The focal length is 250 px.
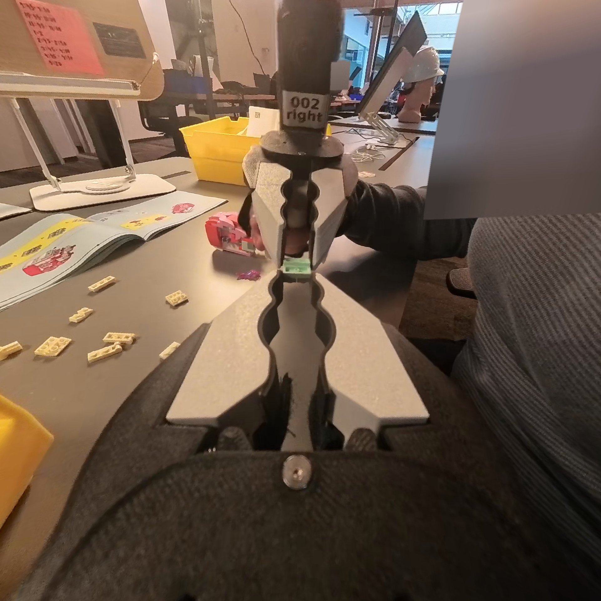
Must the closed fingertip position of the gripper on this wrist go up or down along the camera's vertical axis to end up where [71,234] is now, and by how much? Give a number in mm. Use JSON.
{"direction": "up", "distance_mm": 67}

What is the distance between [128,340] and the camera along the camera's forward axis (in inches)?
8.26

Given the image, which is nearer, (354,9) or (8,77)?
(8,77)

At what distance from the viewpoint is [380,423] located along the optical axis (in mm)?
63

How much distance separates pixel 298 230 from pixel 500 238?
0.166m

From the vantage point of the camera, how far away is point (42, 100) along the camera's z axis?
285.3cm

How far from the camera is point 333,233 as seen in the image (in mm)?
167

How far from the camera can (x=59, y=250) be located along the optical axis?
0.301 m

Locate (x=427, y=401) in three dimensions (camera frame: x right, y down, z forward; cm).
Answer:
(3.4, 2.7, 6.8)

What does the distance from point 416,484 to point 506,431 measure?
0.211 m

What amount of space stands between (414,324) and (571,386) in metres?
1.152

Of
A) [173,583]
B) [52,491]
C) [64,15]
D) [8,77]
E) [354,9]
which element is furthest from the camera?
[354,9]

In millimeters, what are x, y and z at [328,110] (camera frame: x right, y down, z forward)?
(24, -165, 220)

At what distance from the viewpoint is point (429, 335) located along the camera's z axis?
1.172m

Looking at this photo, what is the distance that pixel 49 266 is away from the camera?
0.285m

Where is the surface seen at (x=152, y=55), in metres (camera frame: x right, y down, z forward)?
(-0.279, -0.461, 0.475)

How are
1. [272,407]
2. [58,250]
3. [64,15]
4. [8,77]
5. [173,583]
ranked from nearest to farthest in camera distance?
[173,583]
[272,407]
[58,250]
[8,77]
[64,15]

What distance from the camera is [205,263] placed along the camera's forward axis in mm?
316

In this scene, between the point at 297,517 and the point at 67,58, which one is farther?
the point at 67,58

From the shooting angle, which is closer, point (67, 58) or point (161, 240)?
point (161, 240)

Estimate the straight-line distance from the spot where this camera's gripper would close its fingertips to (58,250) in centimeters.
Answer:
32.9

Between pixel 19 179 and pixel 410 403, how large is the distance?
4122mm

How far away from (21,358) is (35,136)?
4.464 m

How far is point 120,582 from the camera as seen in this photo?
38mm

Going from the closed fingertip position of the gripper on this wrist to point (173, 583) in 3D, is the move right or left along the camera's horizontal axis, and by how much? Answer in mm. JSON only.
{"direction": "left", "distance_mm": 19}

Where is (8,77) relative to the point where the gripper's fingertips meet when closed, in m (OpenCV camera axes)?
(-0.395, -0.286, 0.189)

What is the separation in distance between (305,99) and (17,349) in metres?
0.307
